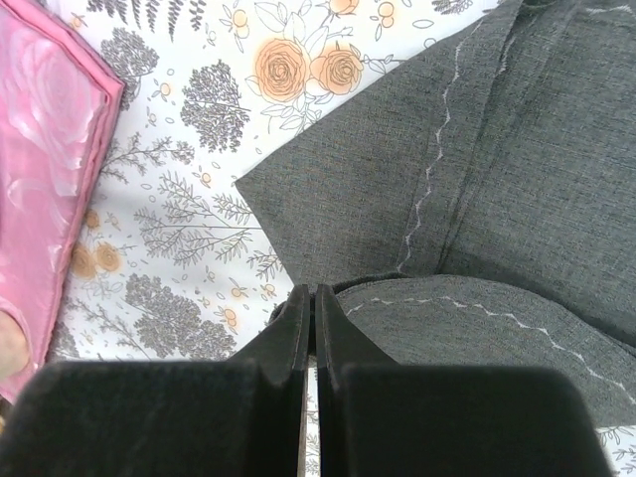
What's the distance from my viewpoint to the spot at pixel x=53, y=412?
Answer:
3.1 centimetres
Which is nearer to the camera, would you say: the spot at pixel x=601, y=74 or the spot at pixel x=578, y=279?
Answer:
the spot at pixel x=601, y=74
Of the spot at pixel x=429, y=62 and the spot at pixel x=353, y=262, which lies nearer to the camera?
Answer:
the spot at pixel x=429, y=62
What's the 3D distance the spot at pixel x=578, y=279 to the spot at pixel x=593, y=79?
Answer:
10.8 centimetres
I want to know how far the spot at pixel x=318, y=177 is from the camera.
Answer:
26.3 centimetres
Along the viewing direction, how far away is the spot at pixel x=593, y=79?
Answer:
19.4 centimetres
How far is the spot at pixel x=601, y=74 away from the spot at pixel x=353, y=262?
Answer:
17.4 centimetres
